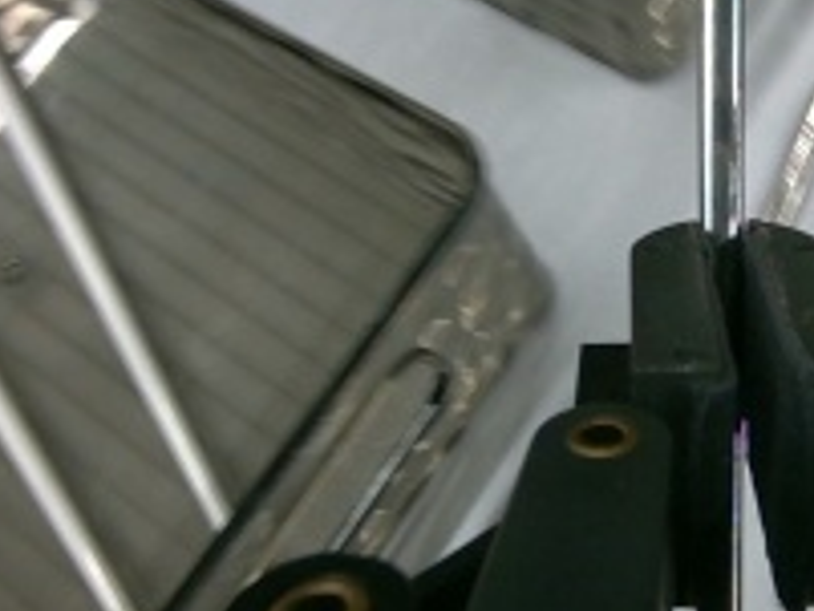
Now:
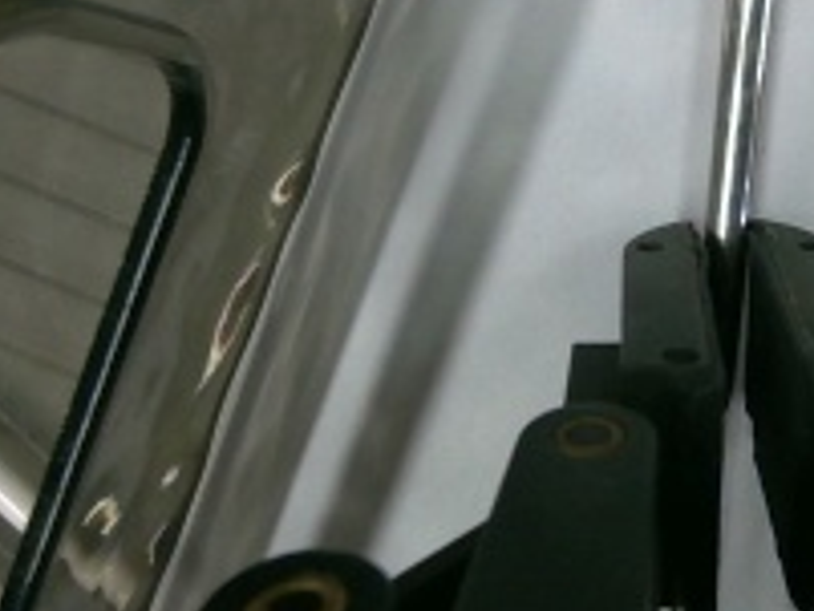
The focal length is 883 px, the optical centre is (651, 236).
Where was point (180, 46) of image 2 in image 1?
[448, 368]
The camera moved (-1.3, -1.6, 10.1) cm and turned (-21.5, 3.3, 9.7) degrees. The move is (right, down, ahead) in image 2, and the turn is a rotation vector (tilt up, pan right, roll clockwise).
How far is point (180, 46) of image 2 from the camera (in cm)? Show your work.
Same point in image 1: (448, 368)
Lens distortion: small
Corrected for the turn = (448, 368) rotated by (21.5, -3.3, -9.7) degrees = (389, 71)
Shift in x = 389 − 180 = 209 px
Pixels from centre = 389 − 651 = -262 px
Depth = (focal length × move right − pixels from centre × move ahead) ÷ shift = (883 × (-1.3) − (-262) × 10.1) ÷ 209 = (-1147.9 − (-2646.2)) ÷ 209 = 1498.3 ÷ 209 = 7.2 cm
